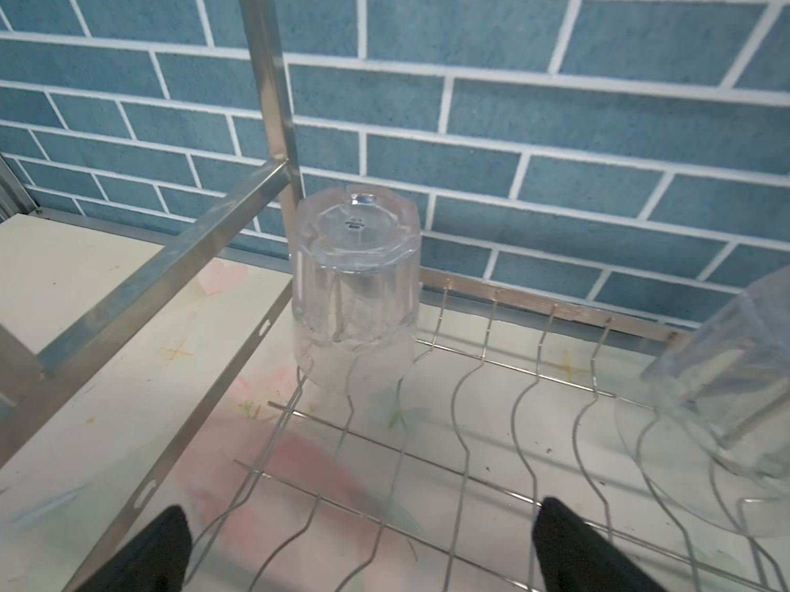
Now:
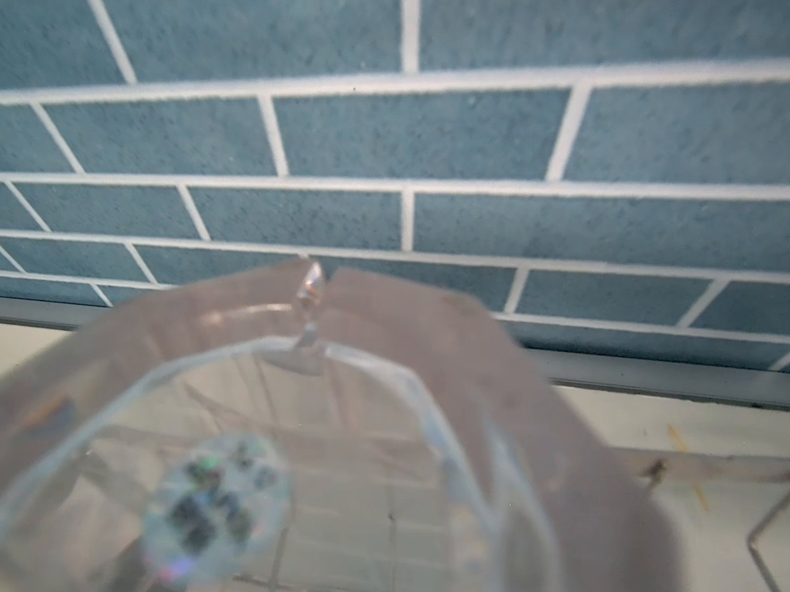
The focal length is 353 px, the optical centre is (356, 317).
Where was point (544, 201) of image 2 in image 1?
[507, 210]
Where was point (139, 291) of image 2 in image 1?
[245, 236]
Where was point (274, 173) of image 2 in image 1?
[357, 173]
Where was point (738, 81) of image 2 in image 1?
[598, 162]
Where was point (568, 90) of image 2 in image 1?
[519, 154]
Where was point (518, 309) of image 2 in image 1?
[491, 277]
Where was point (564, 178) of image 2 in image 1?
[518, 198]
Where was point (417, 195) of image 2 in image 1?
[438, 197]
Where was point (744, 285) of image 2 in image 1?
[620, 275]
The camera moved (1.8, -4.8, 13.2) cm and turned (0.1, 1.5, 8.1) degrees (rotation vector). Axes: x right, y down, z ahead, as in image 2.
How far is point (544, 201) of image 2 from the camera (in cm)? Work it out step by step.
Same point in image 1: (507, 210)
Lens distortion: small
With the camera's turn undone = (507, 210) rotated by (-0.1, -1.5, -8.1) degrees = (480, 192)
Disparity in x = 480 − 544 = -64 px
Pixels from centre = 480 − 356 = 124 px
Depth = (focal length × move right − pixels from centre × move ahead) ÷ disparity = (353 × 1.8 − 124 × 13.2) ÷ (-64) = (635.4 − 1636.8) ÷ (-64) = -1001.4 ÷ (-64) = 15.6 cm
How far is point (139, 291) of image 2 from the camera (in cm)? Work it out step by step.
Same point in image 1: (245, 236)
Lens distortion: small
With the camera's turn undone = (245, 236) rotated by (-0.1, -1.5, -8.1) degrees = (224, 253)
Disparity in x = 224 − 139 = 85 px
Pixels from centre = 224 − 356 = -132 px
Depth = (focal length × move right − pixels from centre × move ahead) ÷ disparity = (353 × 1.8 − (-132) × 13.2) ÷ 85 = (635.4 − (-1742.4)) ÷ 85 = 2377.8 ÷ 85 = 28.0 cm
